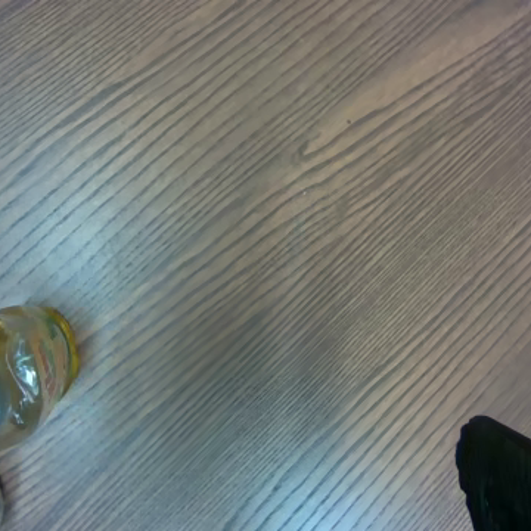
**Question:** Determine whether the bottle located at (0, 360) is within 27 cm of the end-effector fingertips.
**Answer:** yes

